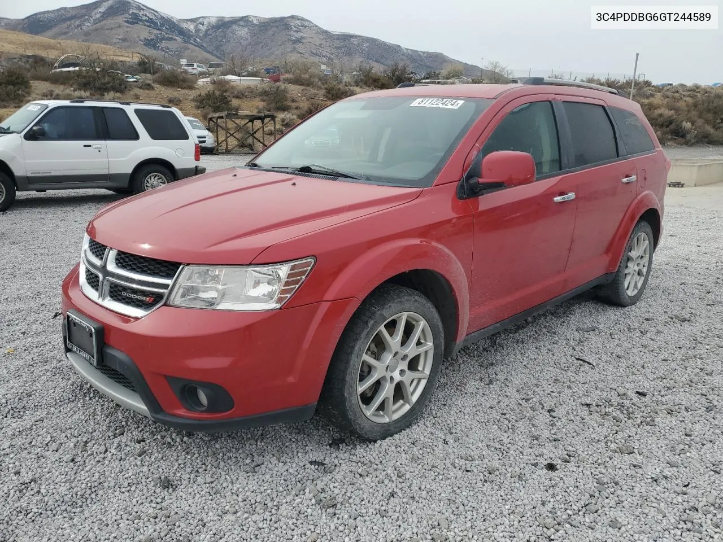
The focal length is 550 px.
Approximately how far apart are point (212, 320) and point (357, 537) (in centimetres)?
103

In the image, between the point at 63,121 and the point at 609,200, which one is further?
the point at 63,121

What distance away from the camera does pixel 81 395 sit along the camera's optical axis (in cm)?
319

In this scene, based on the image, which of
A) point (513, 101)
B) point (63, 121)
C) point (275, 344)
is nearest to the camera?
point (275, 344)

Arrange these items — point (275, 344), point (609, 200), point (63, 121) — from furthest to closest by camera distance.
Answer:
point (63, 121), point (609, 200), point (275, 344)

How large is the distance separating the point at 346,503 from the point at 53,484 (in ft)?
4.30

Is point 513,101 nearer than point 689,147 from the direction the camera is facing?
Yes

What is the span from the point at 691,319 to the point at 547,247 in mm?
1939

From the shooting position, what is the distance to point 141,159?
33.0 ft

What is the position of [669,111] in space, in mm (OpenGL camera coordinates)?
(17433, 9045, -31078)

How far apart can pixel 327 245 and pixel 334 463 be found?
1.05 meters

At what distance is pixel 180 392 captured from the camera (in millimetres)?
2281

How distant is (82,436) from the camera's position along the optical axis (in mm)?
2785

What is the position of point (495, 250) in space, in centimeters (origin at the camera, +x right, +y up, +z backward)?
(77, 12, -315)

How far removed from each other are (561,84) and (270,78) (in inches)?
1751

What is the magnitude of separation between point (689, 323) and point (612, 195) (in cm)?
134

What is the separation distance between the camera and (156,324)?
2.22 metres

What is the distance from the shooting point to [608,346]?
399 cm

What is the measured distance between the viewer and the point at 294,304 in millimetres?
2244

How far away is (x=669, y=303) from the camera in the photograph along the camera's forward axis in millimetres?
4953

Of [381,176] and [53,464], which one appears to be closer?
[53,464]

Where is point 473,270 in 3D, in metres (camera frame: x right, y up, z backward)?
(0.62, 0.00, -3.04)

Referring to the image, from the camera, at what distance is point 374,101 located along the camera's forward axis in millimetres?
3781
